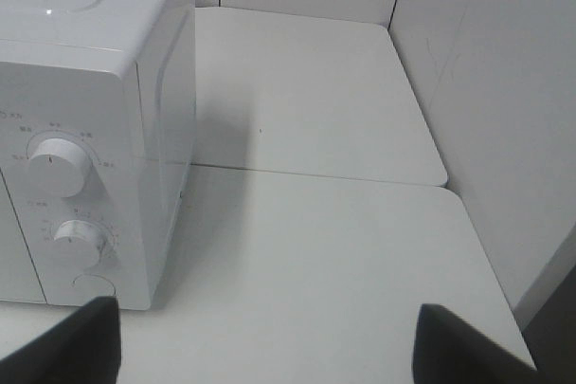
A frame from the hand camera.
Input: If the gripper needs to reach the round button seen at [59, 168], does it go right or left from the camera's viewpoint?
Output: Left
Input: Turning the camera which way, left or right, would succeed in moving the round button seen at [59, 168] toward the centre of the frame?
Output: Left
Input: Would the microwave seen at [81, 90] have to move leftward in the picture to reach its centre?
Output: No
